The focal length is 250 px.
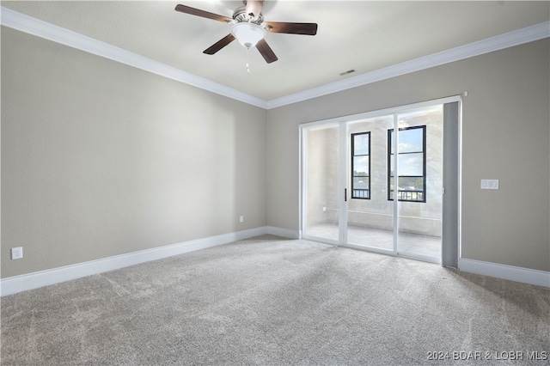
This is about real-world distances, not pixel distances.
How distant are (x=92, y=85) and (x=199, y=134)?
163 cm

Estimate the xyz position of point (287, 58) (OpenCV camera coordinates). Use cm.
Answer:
(18, -179, 367)

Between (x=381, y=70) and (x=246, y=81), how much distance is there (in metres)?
2.25

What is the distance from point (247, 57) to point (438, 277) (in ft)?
12.8

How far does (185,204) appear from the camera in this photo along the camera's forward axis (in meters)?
4.26

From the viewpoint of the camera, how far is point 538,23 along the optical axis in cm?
284

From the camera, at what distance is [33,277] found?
2830 mm

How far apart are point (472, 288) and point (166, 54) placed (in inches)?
191

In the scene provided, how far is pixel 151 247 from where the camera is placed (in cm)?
384

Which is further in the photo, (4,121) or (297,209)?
(297,209)

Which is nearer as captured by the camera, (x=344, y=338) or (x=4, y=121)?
(x=344, y=338)

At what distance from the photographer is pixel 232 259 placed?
386 cm

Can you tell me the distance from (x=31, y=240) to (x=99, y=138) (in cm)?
139

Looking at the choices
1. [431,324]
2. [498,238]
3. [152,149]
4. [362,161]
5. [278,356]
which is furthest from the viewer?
[362,161]

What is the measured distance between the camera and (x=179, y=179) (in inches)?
165

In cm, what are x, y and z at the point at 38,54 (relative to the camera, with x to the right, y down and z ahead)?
(-268, -145, 288)

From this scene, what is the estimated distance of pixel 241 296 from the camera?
2670mm

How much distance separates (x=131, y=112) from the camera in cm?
362

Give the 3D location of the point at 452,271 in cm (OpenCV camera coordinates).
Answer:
(238, 118, 341)

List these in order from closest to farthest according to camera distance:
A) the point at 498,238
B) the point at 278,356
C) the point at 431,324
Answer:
the point at 278,356, the point at 431,324, the point at 498,238

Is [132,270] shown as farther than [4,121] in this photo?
Yes

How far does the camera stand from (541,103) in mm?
2928

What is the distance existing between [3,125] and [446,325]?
4.68 m
